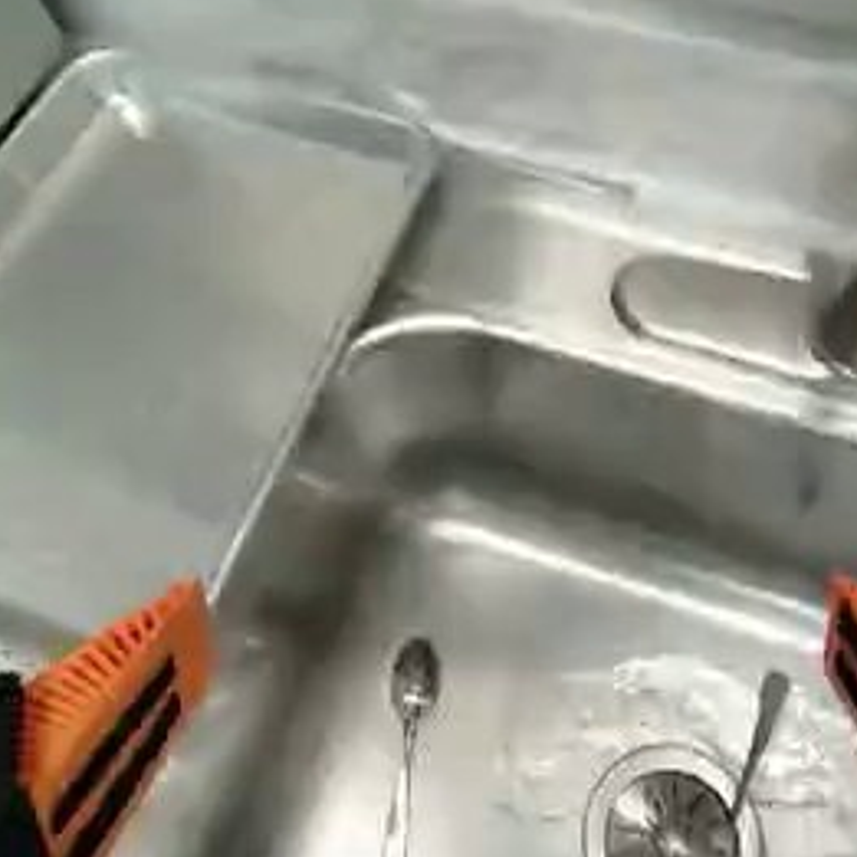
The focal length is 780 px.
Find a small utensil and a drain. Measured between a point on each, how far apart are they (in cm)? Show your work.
Small utensil: at (412, 681), depth ≈ 52.1 cm
Drain: at (668, 855), depth ≈ 48.8 cm
Gap in the image plane ≈ 19.1 cm
Depth gap = 52.1 − 48.8 = 3.3 cm
Straight-line distance = √(gap in the image plane² + depth gap²) = √(19.1² + 3.3²) = 19.4 cm
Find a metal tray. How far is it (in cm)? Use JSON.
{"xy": [47, 435], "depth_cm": 37.6}
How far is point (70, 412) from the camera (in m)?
0.38
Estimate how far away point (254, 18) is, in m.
0.43
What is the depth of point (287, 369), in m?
0.39
